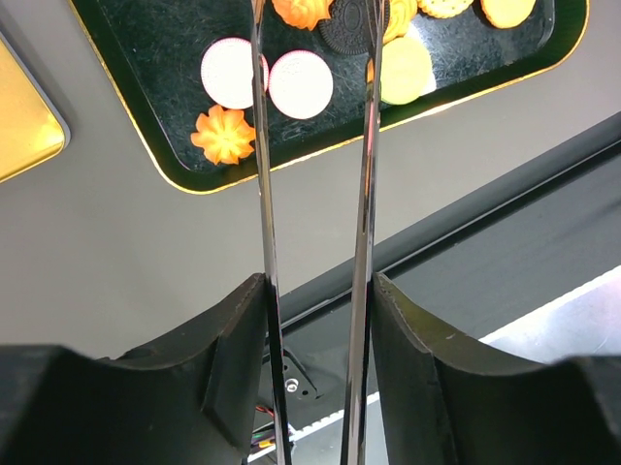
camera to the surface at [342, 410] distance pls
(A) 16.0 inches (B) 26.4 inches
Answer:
A
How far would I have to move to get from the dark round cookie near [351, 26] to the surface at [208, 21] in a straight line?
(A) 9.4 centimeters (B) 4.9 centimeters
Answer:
A
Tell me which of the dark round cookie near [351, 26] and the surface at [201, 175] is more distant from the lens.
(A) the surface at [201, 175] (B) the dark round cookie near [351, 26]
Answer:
A
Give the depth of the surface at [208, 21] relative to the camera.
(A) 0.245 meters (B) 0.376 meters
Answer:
A
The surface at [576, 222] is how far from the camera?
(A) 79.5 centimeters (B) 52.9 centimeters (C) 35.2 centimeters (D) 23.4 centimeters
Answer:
C
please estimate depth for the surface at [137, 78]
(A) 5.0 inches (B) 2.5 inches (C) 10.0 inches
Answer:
C
